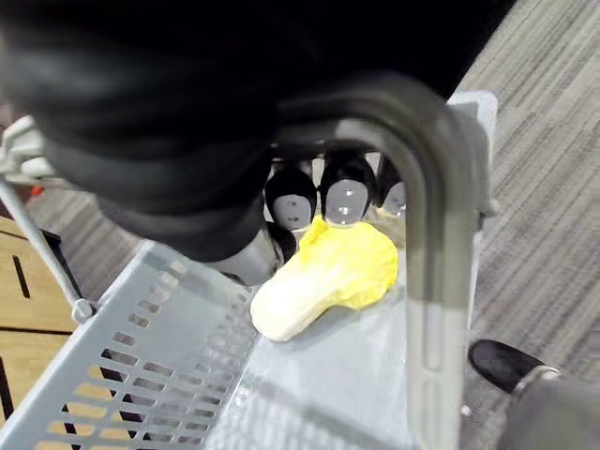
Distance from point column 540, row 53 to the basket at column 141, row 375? Roughly 1088 millimeters.
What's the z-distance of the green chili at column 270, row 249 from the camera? No green chili in view, so I can't say.
